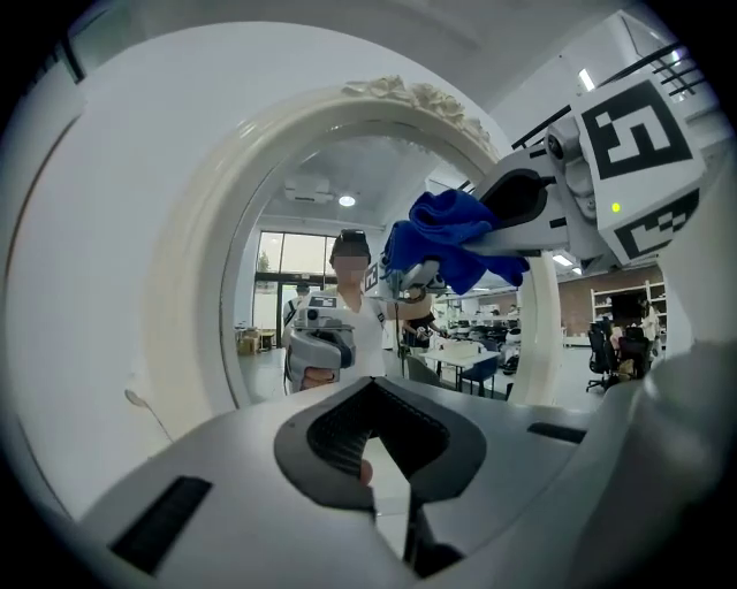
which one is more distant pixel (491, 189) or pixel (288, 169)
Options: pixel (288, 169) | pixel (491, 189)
pixel (288, 169)

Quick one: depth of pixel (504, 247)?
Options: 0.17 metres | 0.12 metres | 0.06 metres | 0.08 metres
0.12 metres

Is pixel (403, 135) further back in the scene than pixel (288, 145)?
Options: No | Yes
Yes

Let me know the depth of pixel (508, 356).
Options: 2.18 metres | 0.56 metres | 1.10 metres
2.18 metres

